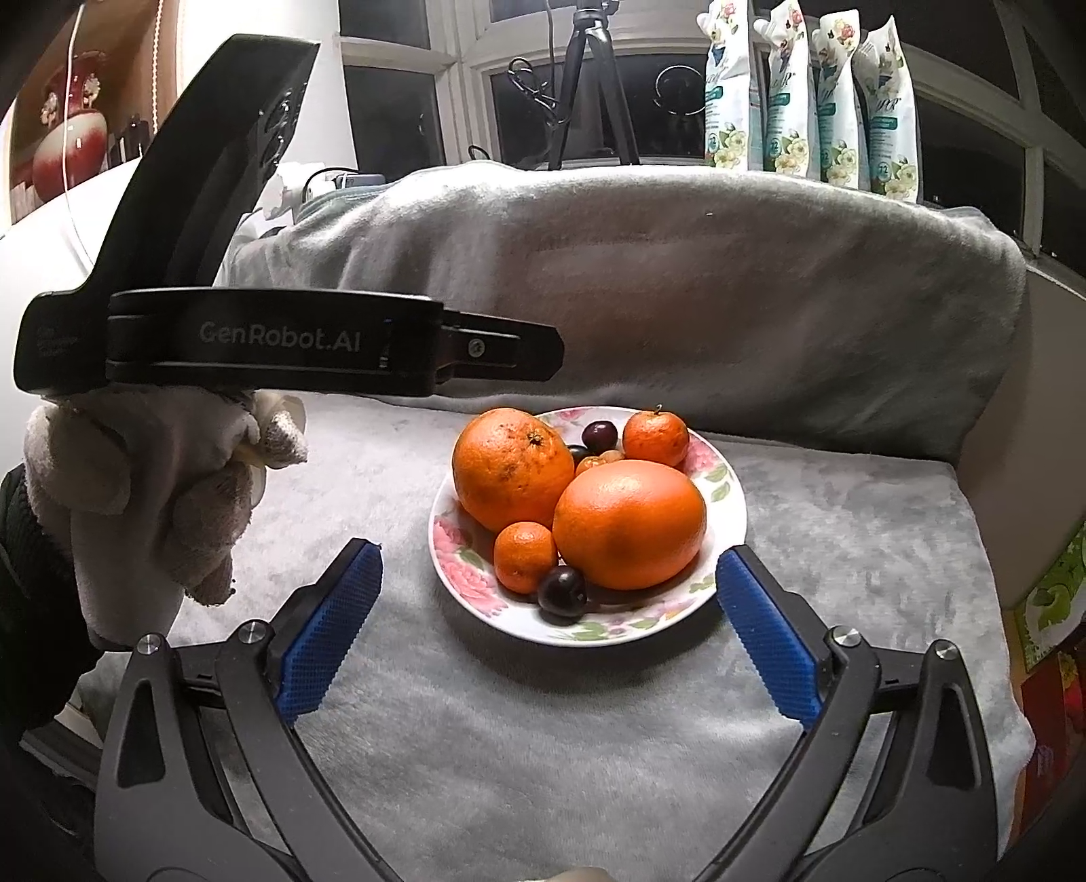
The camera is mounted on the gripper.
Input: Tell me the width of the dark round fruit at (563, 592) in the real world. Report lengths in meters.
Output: ~0.022 m
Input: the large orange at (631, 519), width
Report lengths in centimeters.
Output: ~7.3 cm
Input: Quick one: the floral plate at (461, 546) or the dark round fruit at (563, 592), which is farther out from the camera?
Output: the floral plate
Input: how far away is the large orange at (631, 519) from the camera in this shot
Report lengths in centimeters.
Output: ~17.6 cm
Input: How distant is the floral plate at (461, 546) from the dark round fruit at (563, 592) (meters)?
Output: ~0.072 m
